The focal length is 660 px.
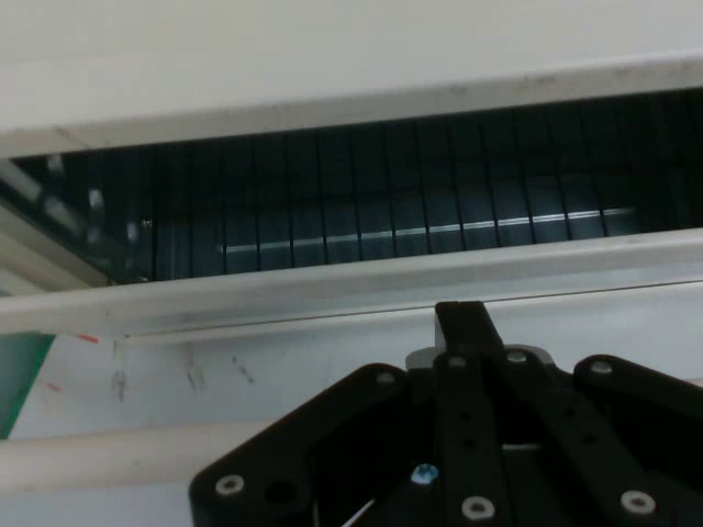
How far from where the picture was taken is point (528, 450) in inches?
4.82

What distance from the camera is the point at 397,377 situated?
0.459 feet

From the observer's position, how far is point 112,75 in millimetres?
195

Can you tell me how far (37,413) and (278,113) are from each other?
0.375m

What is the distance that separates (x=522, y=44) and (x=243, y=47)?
0.261ft

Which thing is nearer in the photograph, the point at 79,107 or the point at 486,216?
the point at 79,107

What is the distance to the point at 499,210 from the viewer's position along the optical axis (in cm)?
49.4

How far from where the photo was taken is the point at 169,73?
7.62 inches

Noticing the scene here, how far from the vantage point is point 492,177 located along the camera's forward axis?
1.639ft

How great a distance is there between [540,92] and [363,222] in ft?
1.028

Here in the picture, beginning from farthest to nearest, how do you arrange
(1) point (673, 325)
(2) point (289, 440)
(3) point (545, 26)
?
(1) point (673, 325) > (3) point (545, 26) > (2) point (289, 440)

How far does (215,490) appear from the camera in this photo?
0.107m

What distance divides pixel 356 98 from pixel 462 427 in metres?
0.106

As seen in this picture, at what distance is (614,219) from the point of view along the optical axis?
48.6 centimetres

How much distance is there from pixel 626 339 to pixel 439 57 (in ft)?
1.053

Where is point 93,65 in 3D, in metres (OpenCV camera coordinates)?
(-0.076, -0.058, 0.196)

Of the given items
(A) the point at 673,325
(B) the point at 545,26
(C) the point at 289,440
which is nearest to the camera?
(C) the point at 289,440

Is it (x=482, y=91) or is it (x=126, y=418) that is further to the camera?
(x=126, y=418)

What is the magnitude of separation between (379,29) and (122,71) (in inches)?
2.98

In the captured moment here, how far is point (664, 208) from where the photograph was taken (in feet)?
1.587

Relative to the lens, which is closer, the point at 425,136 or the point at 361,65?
the point at 361,65

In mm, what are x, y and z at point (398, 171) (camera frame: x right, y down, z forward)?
(35, -70, 507)

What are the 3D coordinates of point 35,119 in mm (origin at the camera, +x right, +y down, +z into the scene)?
(-91, -41, 192)
